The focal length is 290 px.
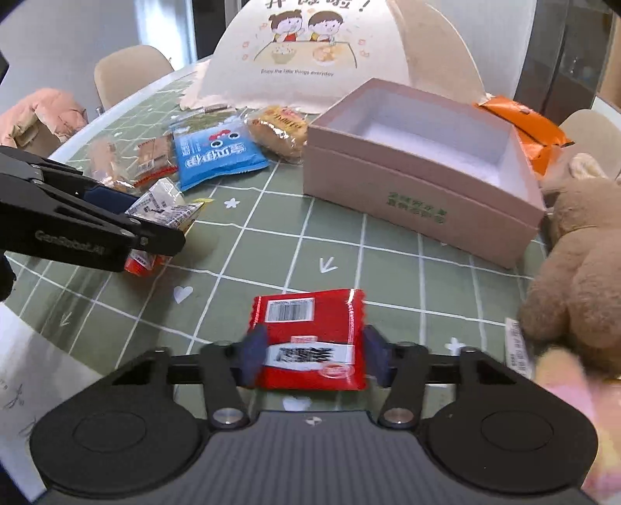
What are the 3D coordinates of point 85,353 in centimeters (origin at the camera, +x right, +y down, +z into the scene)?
(-16.3, 6.6, 15.4)

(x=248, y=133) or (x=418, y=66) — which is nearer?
(x=248, y=133)

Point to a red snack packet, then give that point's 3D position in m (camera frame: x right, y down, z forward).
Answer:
(311, 334), at (0.000, 0.034, 0.135)

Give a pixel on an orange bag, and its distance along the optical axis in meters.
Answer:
[532,128], 0.263 meters

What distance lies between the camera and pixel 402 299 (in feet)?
0.627

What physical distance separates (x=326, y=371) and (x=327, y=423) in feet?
0.226

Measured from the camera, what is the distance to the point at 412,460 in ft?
0.138

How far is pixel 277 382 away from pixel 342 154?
0.164 metres

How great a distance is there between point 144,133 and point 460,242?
447 mm

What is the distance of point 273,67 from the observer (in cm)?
38.2

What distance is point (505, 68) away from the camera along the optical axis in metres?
1.269

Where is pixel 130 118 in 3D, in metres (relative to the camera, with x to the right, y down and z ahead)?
(-0.343, -0.271, 0.418)

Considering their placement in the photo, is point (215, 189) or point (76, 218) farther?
point (215, 189)

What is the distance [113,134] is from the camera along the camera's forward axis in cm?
37.8

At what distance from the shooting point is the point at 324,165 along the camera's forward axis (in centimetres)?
22.3

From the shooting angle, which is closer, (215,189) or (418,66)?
(215,189)

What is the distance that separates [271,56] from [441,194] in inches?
14.59

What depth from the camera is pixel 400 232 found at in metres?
0.231

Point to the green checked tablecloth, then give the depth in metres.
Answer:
(272, 241), 0.222 metres

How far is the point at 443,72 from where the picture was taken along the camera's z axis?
44.1 centimetres
